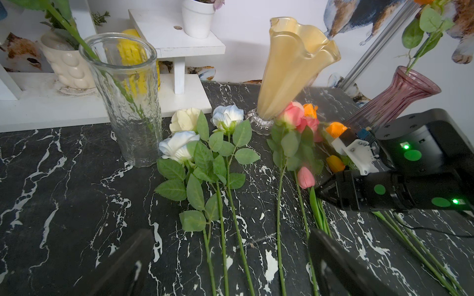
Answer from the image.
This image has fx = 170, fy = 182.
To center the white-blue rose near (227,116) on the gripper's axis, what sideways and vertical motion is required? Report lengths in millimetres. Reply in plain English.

The sideways and vertical offset from the gripper's axis to the white-blue rose near (227,116) is 9 millimetres left and 30 millimetres down.

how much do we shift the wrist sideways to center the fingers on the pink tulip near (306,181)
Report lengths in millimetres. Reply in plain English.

Seen from the wrist camera, the pink tulip near (306,181) is offset from the fingertips by 163 millimetres right.

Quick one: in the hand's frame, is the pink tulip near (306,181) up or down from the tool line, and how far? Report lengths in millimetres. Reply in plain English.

In the gripper's frame, the vertical correction needed to align with the pink tulip near (306,181) is 141 millimetres down.

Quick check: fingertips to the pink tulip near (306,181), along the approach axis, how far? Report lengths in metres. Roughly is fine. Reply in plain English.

The axial distance from the jaws to the pink tulip near (306,181) is 0.22 metres.

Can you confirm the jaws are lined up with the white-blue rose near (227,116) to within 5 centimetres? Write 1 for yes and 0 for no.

1

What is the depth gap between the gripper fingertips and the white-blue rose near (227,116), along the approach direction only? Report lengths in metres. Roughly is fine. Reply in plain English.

Moving straight along its axis, the tool tip reaches the level of the white-blue rose near (227,116) after 0.30 metres.

